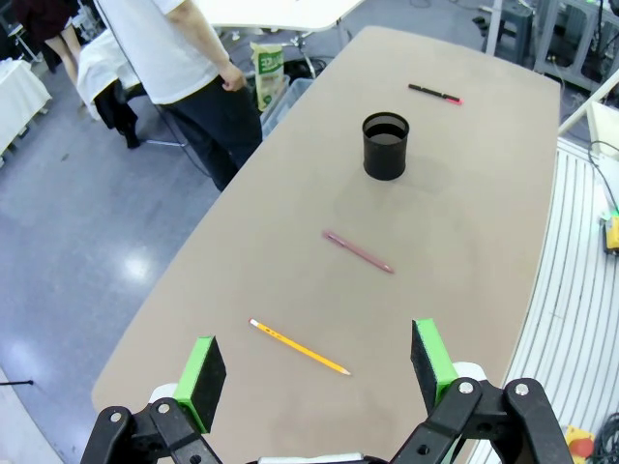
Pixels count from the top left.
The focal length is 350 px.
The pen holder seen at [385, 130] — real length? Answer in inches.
5.0 in
